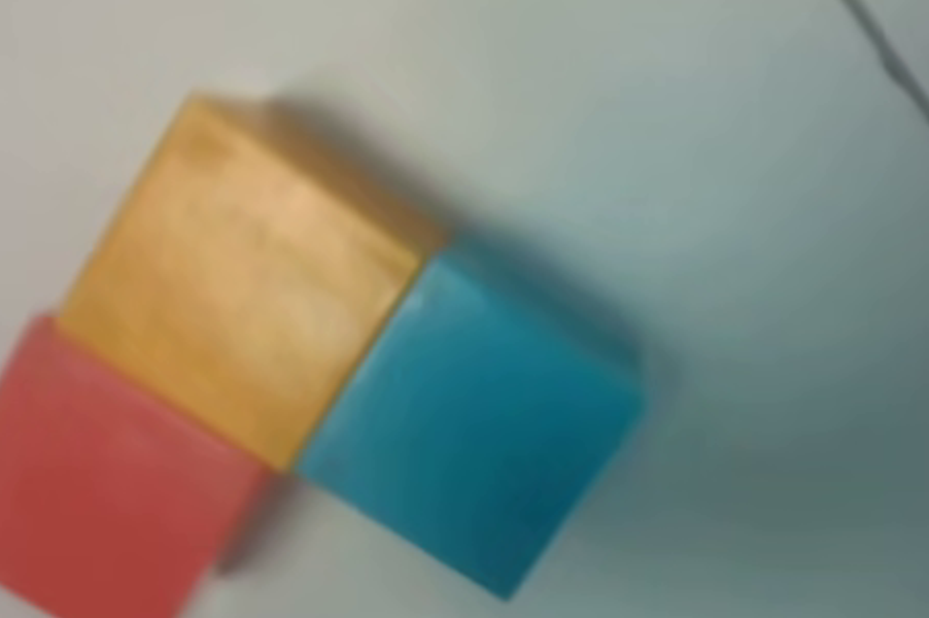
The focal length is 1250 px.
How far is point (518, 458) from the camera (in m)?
0.197
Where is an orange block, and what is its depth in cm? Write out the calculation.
Pixel: (252, 266)
Edges: (130, 193), (366, 351)
Span in pixels = sqrt((366 - 130)^2 + (351 - 193)^2) = 284 px
Actual span: about 4.0 cm
Depth = focal length * actual span / span in pixels = 1250 * 4.0 / 284 = 17.6 cm
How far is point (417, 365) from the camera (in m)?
0.191
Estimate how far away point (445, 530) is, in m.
0.198
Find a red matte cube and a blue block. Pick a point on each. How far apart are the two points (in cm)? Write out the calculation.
Red matte cube: at (106, 499), depth: about 19.5 cm
Blue block: at (485, 410), depth: about 19.4 cm
Offset in the image plane: about 6.0 cm
Depth offset = 19.5 - 19.4 = 0.1 cm
Distance = sqrt(offset in the image plane^2 + depth offset^2) = sqrt(6.0^2 + 0.1^2) = 6.0 cm
